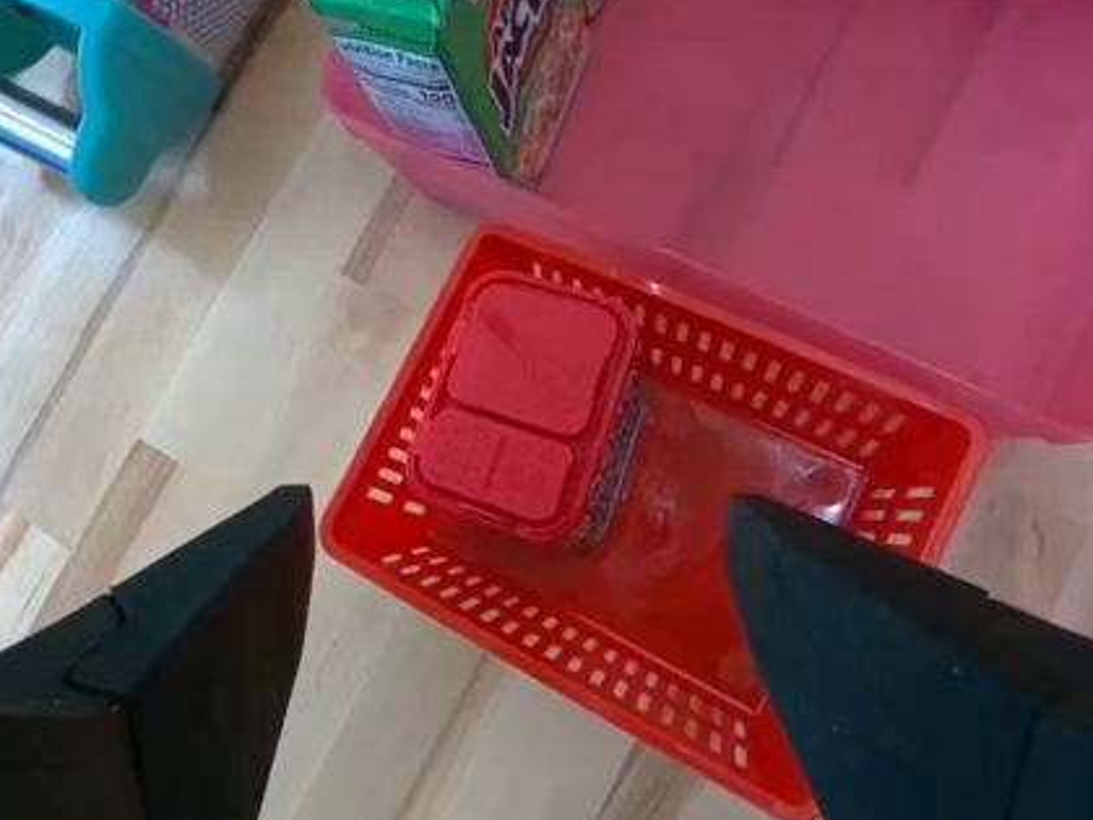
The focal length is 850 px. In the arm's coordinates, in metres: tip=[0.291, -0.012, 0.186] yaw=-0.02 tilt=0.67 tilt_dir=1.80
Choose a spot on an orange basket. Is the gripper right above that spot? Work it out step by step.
Orange basket: at (607, 618)
Going straight down, the gripper lands at: (581, 594)
Gap right in the image ≈ 0.008 m
Gap up in the image ≈ -0.007 m
Image right, in the arm's axes = (cos(yaw), sin(yaw)) = (cos(-0.02), sin(-0.02)) = (1.000, -0.020)
Image up, in the arm's axes = (-sin(yaw), cos(yaw)) = (0.020, 1.000)
Move = gap right × image right + gap up × image up = 0.008 × (1.000, -0.020) + (-0.007) × (0.020, 1.000) = (0.008, -0.007) m
Target = tip + move = (0.291, -0.012) + (0.008, -0.007) = (0.299, -0.019) m
Length of the move = √(0.008² + (-0.007)²) = 0.011 m
Lined up (within 0.02 m)? 0.011 < 0.02, so yes
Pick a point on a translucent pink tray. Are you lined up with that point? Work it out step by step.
Translucent pink tray: at (914, 144)
Going straight down, the gripper lands at: (581, 594)
Gap right in the image ≈ 0.122 m
Gap up in the image ≈ 0.148 m
Image right, in the arm's axes = (cos(yaw), sin(yaw)) = (cos(-0.02), sin(-0.02)) = (1.000, -0.020)
Image up, in the arm's axes = (-sin(yaw), cos(yaw)) = (0.020, 1.000)
Move = gap right × image right + gap up × image up = 0.122 × (1.000, -0.020) + 0.148 × (0.020, 1.000) = (0.125, 0.146) m
Target = tip + move = (0.291, -0.012) + (0.125, 0.146) = (0.416, 0.134) m
Length of the move = √(0.125² + 0.146²) = 0.192 m
Lined up (within 0.02 m)? 0.192 ≥ 0.02, so no
